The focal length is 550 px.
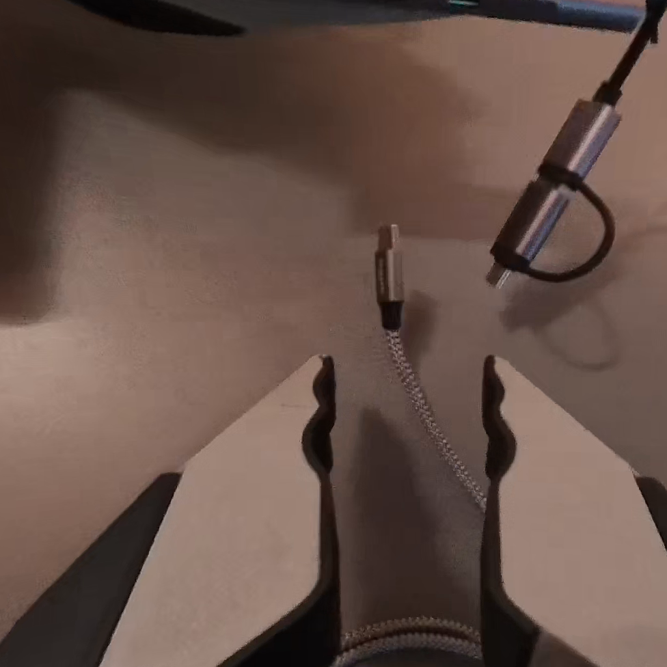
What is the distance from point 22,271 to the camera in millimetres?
186

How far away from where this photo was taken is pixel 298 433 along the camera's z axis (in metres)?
0.103

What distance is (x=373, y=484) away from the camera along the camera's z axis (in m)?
0.168

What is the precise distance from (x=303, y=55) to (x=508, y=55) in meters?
0.080

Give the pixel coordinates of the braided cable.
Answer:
(426, 417)

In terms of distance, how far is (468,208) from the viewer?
20.4 cm

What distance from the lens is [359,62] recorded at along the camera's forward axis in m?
0.222

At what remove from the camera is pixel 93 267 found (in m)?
0.188

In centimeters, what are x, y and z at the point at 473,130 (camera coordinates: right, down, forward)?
(5.5, -7.4, 21.6)

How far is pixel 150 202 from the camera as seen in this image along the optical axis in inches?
7.75

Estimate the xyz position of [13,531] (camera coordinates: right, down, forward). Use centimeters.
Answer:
(-8.6, 5.7, 15.9)

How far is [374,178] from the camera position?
20.6cm
